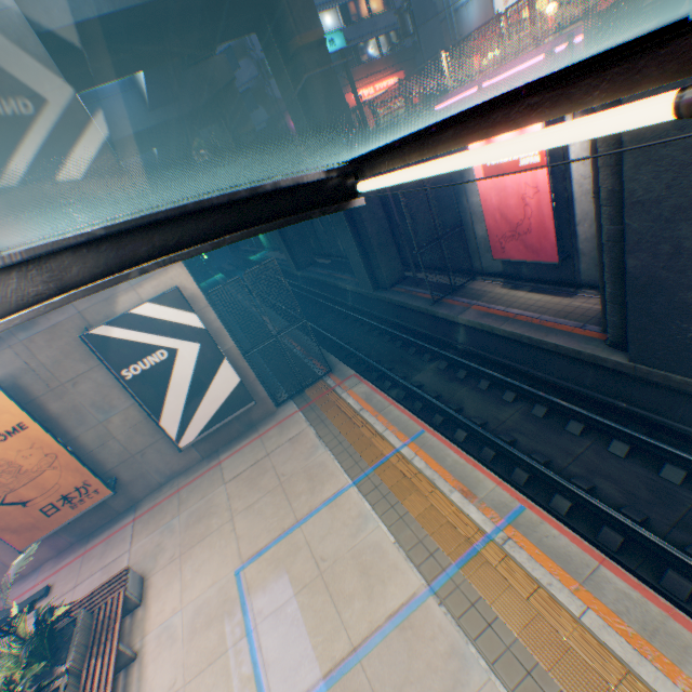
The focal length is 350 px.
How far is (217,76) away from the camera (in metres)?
23.5

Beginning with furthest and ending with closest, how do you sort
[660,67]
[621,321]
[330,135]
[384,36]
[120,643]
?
[384,36] > [330,135] > [621,321] > [120,643] > [660,67]

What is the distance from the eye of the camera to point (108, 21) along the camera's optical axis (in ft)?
36.1

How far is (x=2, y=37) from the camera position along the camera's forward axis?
753 centimetres

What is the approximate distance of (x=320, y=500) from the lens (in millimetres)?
8594

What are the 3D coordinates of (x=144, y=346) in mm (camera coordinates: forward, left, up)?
(9586, 5587, -15)

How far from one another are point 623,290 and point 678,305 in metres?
1.25

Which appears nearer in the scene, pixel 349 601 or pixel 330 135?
pixel 349 601

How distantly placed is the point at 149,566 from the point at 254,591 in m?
3.66

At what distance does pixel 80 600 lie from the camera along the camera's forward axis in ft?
26.7

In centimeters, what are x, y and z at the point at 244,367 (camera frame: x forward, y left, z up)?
(1187, 347, -72)

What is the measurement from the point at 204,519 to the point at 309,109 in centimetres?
1640

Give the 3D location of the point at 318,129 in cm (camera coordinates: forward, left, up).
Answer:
(1552, 124, 972)

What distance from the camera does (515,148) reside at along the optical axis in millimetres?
1517

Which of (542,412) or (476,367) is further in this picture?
(476,367)

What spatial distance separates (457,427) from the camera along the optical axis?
10.5 m

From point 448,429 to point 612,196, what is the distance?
23.0 ft

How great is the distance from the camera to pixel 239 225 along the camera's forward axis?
8.31ft

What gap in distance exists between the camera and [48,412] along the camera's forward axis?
32.0 ft

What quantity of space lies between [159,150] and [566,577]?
1636 inches

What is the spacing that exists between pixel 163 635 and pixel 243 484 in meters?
3.61

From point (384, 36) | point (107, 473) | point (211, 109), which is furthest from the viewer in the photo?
point (384, 36)

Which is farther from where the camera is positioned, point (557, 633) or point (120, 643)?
point (120, 643)
